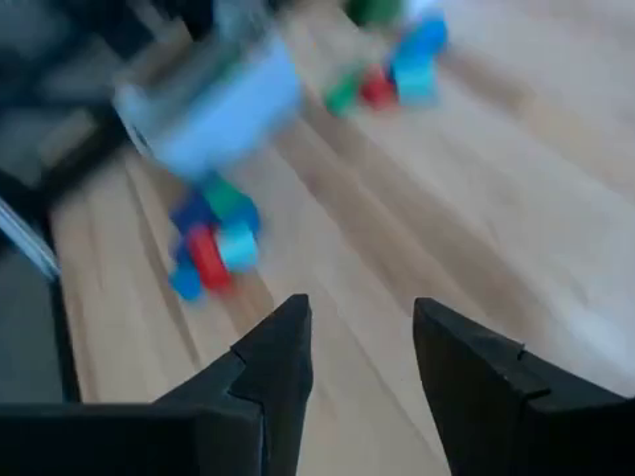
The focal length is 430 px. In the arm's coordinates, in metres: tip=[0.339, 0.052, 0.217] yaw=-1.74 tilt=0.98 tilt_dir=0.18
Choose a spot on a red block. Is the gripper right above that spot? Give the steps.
Red block: pixel (214, 277)
Going straight down, the gripper lands at: (491, 425)
Error right in the picture ≈ -0.218 m
Error up in the picture ≈ 0.138 m
Picture right, in the arm's axes = (cos(yaw), sin(yaw)) = (cos(-1.74), sin(-1.74)) = (-0.168, -0.986)
Picture up, in the arm's axes = (-sin(yaw), cos(yaw)) = (0.986, -0.168)
Move = error right × picture right + error up × picture up = -0.218 × (-0.168, -0.986) + 0.138 × (0.986, -0.168) = (0.173, 0.192) m
New position = tip + move = (0.339, 0.052) + (0.173, 0.192) = (0.512, 0.244) m
Length of the move = √(0.173² + 0.192²) = 0.258 m
Lined up (within 0.02 m)? 0.258 ≥ 0.02, so no
